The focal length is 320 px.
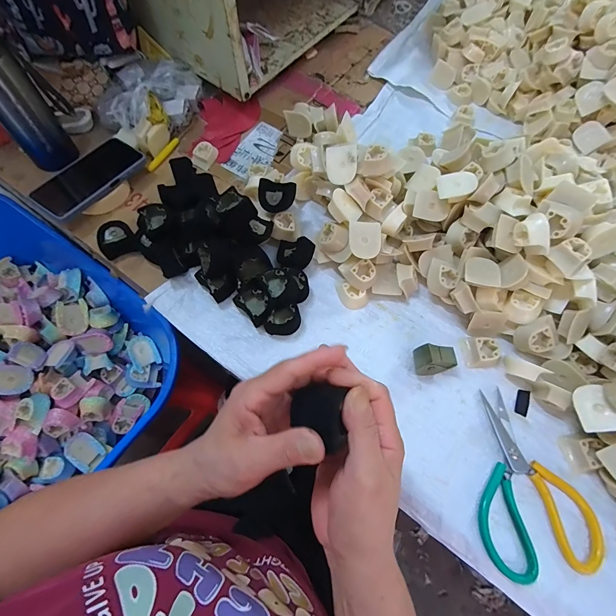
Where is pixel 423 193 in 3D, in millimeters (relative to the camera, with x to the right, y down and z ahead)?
(163, -161, 454)

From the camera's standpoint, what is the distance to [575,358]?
1.360 feet

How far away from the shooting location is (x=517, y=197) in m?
0.405

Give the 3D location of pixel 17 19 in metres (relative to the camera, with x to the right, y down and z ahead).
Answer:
(-0.400, -0.398, 0.443)

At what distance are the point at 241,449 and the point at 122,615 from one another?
9.8 centimetres

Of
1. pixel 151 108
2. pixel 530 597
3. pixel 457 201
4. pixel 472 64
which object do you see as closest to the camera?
pixel 530 597

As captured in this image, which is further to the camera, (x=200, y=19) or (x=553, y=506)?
(x=200, y=19)

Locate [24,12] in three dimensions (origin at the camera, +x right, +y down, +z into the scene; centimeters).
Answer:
(-38.0, -39.6, 43.2)

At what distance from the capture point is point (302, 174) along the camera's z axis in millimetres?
492

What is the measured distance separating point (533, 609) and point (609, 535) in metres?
0.114

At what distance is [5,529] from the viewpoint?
9.31 inches

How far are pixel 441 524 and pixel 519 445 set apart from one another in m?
0.130

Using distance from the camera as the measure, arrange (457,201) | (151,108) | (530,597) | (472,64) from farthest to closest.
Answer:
(472,64)
(151,108)
(457,201)
(530,597)

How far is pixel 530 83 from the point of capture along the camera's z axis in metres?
0.580

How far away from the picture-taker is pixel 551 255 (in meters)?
0.382

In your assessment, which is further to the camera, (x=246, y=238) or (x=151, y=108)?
(x=151, y=108)

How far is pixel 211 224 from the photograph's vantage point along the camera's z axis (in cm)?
42.5

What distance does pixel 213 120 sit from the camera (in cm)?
57.7

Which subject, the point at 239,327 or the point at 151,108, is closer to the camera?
the point at 239,327

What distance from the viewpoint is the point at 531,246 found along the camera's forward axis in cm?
39.7

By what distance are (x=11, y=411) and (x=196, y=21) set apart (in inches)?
25.65

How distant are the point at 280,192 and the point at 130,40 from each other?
37.8 cm

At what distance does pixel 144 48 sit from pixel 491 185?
2.153 ft
